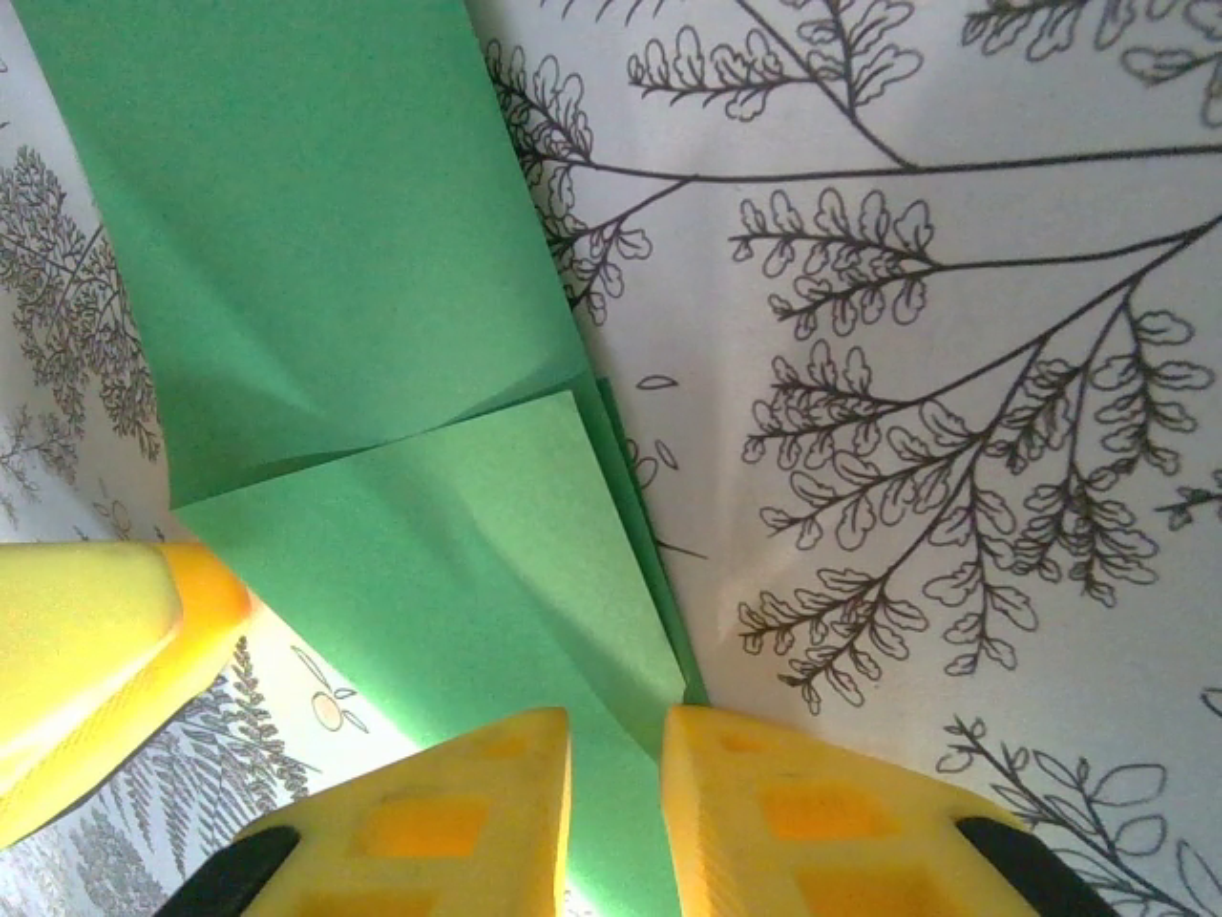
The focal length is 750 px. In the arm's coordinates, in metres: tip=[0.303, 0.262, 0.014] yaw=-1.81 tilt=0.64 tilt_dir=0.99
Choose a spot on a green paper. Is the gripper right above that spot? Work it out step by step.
Green paper: at (457, 554)
Going straight down, the gripper lands at: (633, 735)
Gap right in the picture ≈ -0.027 m
Gap up in the picture ≈ 0.019 m
Picture right, in the arm's axes = (cos(yaw), sin(yaw)) = (cos(-1.81), sin(-1.81)) = (-0.237, -0.972)
Picture up, in the arm's axes = (-sin(yaw), cos(yaw)) = (0.972, -0.237)
Move = gap right × picture right + gap up × picture up = -0.027 × (-0.237, -0.972) + 0.019 × (0.972, -0.237) = (0.025, 0.022) m
Target = tip + move = (0.303, 0.262) + (0.025, 0.022) = (0.328, 0.284) m
Distance to move = √(0.025² + 0.022²) = 0.033 m
Lined up (within 0.02 m)? 0.033 ≥ 0.02, so no
